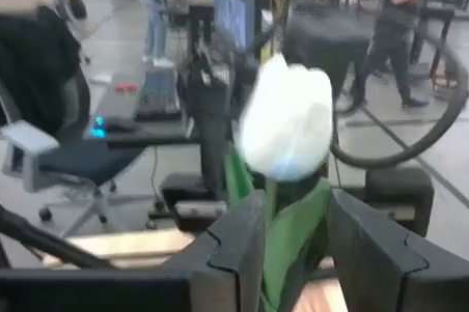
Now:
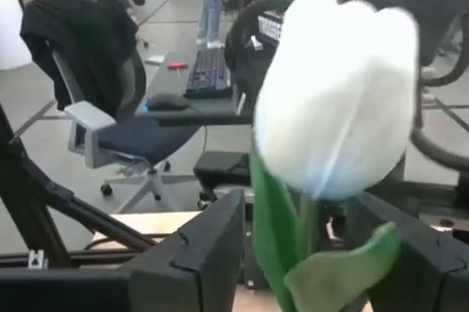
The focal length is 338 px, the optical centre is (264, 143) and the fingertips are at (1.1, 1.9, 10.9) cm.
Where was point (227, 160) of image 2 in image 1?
[189, 178]
